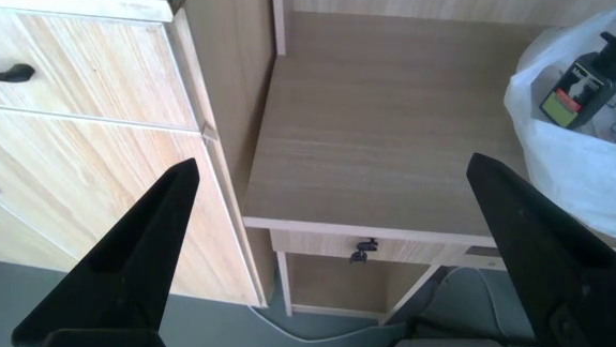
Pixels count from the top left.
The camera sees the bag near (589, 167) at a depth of 40.7 centimetres.
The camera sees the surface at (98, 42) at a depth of 30.7 centimetres.
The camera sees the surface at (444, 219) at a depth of 46.2 centimetres.
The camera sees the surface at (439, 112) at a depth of 57.6 centimetres.
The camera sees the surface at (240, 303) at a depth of 105.5 centimetres.
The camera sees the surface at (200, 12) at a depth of 32.6 centimetres.
